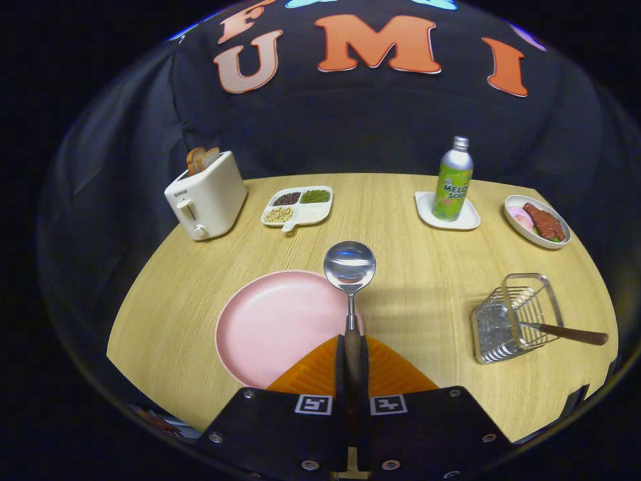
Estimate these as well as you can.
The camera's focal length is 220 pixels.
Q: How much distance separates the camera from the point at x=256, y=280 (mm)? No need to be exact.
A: 327 millimeters
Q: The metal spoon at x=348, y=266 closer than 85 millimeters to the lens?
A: no
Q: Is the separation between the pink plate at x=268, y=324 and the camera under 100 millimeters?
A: no
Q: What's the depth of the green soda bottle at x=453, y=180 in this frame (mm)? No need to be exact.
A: 333 millimeters
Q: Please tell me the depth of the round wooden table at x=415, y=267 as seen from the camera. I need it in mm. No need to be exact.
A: 336 millimeters
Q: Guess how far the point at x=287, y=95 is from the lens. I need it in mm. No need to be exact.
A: 556 millimeters
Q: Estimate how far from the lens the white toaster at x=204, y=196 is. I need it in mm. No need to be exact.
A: 406 millimeters
